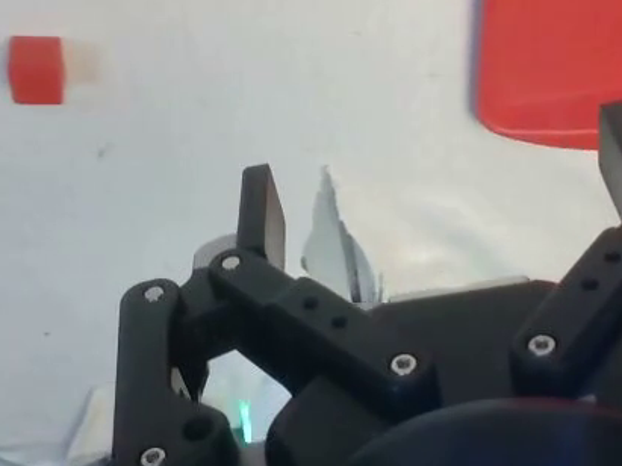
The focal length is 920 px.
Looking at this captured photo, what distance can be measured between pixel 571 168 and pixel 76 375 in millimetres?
462

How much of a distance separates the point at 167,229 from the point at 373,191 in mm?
158

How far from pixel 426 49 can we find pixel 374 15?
1.75 inches

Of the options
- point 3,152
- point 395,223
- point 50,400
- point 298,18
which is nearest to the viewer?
point 298,18

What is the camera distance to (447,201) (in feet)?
2.316

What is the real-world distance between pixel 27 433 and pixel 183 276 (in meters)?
0.279

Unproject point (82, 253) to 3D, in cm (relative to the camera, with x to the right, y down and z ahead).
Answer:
(-17.5, 1.6, 70.5)

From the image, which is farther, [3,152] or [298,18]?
[3,152]

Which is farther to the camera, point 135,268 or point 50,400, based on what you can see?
point 50,400

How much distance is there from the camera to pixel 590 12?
584mm

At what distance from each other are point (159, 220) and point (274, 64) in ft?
0.536

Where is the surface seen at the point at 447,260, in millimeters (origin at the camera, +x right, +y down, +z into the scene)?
(113, 23, 760)

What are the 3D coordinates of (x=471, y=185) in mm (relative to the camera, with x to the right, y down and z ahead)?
(121, -36, 696)

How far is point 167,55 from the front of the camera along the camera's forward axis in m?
0.578

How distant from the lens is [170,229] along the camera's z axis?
695 mm

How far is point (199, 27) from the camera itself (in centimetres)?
56.7

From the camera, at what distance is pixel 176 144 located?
63.4 cm

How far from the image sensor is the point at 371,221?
71.1 centimetres

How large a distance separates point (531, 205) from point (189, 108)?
0.918 ft

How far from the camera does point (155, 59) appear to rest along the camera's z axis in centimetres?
58.0

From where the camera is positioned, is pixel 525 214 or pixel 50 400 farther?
pixel 50 400

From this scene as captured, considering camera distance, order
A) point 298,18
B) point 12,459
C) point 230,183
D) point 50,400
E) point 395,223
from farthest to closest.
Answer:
point 12,459
point 50,400
point 395,223
point 230,183
point 298,18

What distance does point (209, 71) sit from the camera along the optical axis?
0.592 metres
